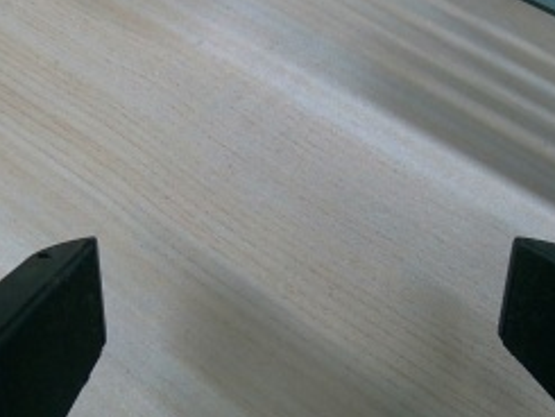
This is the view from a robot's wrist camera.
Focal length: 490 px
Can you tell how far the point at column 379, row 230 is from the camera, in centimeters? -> 12.3
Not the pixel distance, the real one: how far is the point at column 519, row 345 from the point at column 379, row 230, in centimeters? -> 4.3
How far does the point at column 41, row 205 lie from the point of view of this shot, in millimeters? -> 133
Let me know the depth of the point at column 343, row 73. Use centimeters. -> 13.5
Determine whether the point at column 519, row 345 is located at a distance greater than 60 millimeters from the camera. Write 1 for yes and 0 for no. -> 1
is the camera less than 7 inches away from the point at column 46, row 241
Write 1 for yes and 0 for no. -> 1
